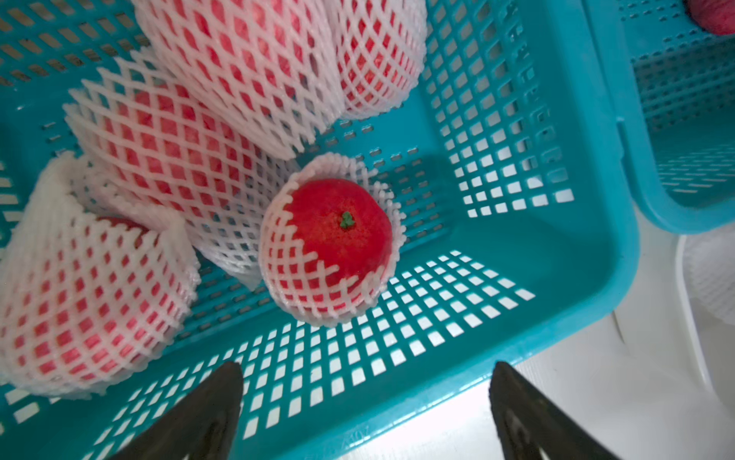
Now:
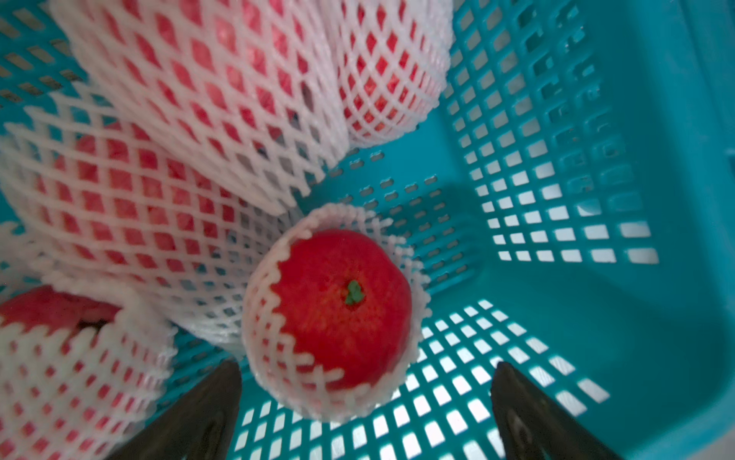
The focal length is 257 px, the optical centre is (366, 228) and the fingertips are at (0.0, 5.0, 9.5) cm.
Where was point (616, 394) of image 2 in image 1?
[539, 294]
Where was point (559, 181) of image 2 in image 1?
[509, 144]
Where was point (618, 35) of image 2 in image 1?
[542, 28]
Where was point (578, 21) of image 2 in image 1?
[517, 16]
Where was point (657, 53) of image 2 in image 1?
[566, 41]
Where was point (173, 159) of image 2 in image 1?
[206, 114]
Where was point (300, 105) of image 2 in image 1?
[309, 71]
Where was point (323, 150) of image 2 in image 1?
[325, 107]
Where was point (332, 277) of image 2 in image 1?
[330, 208]
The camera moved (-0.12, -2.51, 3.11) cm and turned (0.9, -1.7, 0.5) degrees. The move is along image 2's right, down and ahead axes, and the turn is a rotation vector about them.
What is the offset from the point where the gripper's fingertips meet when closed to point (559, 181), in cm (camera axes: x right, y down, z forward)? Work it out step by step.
Same point in image 1: (509, 144)
Lens distortion: small
Without the rotation = (509, 144) rotated by (-0.9, 1.7, -0.5) degrees = (518, 146)
Disparity in x = 518 - 559 = -41 px
Pixels from centre = 518 - 366 = 152 px
Depth = (focal length * move right - pixels from centre * move ahead) / disparity = (257 * (-0.12) - 152 * 3.11) / (-41) = (-30.84 - 472.72) / (-41) = -503.56 / (-41) = 12.3 cm
Right of the camera: about 9.3 cm
Down from the camera: about -2.1 cm
Offset = (right, down, depth) - fingertips = (9.3, -2.1, 12.3) - (0.0, 5.0, 9.5) = (9.3, -7.1, 2.8) cm
If I closed now, would that point be between the fingertips? no
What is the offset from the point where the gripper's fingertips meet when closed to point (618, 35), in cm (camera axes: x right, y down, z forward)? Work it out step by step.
Same point in image 1: (542, 28)
Lens distortion: small
Without the rotation = (542, 28) rotated by (-0.9, 1.7, -0.5) degrees = (549, 29)
Disparity in x = 549 - 618 = -69 px
Pixels from centre = 549 - 366 = 183 px
Depth = (focal length * move right - pixels from centre * move ahead) / disparity = (257 * (-0.12) - 183 * 3.11) / (-69) = (-30.84 - 569.13) / (-69) = -599.97 / (-69) = 8.7 cm
Right of the camera: about 8.6 cm
Down from the camera: about -6.1 cm
Offset = (right, down, depth) - fingertips = (8.6, -6.1, 8.7) - (0.0, 5.0, 9.5) = (8.6, -11.1, -0.8) cm
If I closed now, would that point be between the fingertips? no
